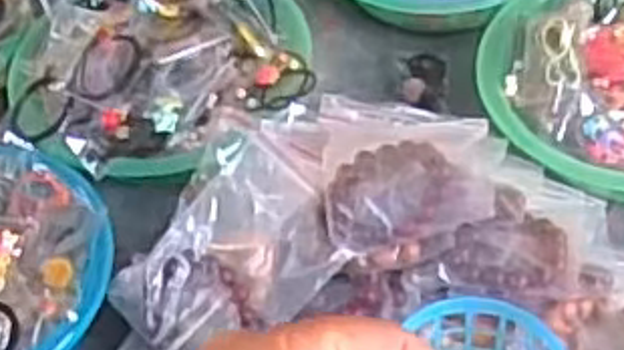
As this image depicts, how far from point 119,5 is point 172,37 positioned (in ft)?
0.224

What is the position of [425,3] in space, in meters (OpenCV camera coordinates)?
(0.095, -0.143, 0.962)

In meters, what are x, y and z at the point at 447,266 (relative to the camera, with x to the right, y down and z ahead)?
(0.085, 0.058, 0.722)

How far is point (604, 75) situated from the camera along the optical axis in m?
0.869

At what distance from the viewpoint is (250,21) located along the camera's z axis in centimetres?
92.4

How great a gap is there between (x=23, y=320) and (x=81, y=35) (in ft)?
0.894

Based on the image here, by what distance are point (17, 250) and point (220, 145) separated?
6.55 inches

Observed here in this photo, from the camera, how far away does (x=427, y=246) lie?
0.738m

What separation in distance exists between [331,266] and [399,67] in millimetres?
311

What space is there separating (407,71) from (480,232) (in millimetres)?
276

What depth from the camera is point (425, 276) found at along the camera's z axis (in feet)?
2.418

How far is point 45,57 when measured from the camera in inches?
36.58

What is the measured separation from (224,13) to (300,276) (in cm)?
27.8

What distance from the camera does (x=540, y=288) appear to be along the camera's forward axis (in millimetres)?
709

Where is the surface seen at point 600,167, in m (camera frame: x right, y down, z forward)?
(0.212, -0.005, 0.845)

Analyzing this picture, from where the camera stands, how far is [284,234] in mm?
756

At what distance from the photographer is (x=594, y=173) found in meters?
0.849

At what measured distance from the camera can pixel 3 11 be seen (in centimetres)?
97.5
